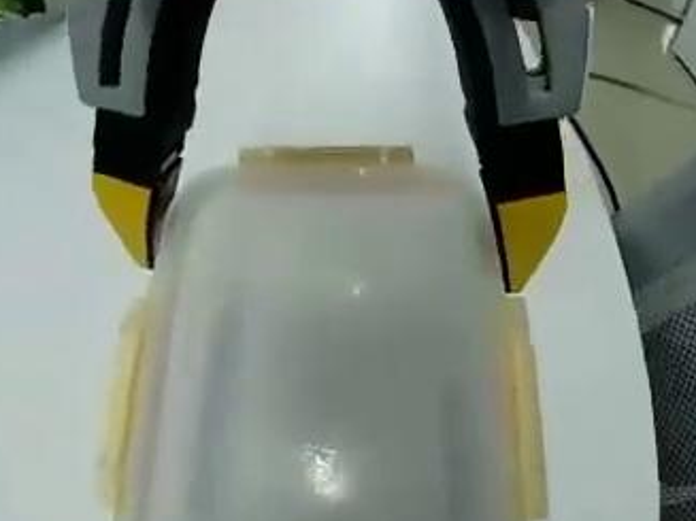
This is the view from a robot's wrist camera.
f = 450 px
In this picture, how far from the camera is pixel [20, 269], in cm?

22.7 cm

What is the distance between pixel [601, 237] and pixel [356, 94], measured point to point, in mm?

181 mm

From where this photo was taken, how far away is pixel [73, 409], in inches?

7.1 in

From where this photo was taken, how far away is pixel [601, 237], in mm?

232 mm

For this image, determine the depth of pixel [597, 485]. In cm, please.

15.8 cm

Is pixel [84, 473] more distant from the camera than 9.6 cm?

Yes

